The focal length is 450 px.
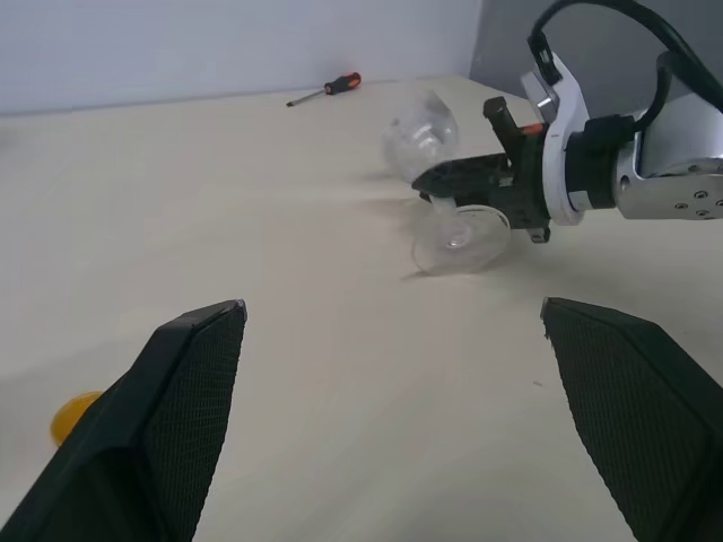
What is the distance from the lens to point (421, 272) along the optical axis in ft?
1.11

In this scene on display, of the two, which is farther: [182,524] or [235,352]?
[235,352]

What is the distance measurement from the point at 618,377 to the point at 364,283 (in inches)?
10.05

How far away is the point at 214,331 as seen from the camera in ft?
0.27

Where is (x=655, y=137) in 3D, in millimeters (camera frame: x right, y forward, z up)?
(166, 247, 77)

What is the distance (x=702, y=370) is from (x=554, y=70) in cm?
26.9

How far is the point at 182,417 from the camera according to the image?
68 mm

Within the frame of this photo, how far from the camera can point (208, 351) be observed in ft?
0.26

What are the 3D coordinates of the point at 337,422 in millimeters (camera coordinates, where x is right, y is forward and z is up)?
(-12, 230, -77)

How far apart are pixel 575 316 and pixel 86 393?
0.24 meters

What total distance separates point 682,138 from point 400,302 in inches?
7.44

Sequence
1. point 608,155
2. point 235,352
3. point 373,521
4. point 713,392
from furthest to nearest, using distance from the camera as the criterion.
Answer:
point 608,155
point 373,521
point 235,352
point 713,392

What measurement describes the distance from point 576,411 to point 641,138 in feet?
0.76

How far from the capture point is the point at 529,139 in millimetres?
296

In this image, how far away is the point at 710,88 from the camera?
224mm

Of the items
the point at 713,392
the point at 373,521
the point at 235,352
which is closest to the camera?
the point at 713,392

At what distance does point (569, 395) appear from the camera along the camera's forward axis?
0.09 m

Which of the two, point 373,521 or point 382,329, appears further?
point 382,329

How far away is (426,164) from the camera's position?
0.38 metres

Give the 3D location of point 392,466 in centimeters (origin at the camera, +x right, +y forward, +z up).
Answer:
(1.5, 21.3, -9.3)

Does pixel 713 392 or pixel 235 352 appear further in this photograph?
pixel 235 352

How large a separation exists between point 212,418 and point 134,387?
0.074 feet

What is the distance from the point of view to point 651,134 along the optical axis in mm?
250
